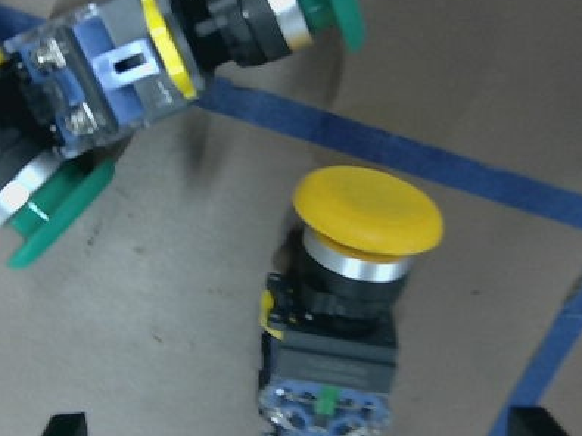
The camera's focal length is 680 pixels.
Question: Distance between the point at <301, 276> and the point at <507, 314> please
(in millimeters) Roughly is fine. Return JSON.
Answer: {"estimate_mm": 72}

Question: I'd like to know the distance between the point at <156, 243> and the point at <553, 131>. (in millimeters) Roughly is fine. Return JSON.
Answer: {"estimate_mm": 118}

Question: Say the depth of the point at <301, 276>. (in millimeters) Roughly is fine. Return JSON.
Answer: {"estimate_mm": 190}

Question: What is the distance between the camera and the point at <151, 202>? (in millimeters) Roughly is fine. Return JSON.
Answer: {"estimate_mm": 200}

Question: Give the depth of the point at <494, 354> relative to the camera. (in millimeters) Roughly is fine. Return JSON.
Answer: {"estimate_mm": 226}

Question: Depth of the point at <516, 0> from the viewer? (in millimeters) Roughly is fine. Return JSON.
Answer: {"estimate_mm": 180}

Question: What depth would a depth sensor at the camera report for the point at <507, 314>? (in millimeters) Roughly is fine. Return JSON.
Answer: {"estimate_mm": 220}

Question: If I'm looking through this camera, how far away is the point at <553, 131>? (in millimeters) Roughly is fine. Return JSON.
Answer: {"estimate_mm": 196}

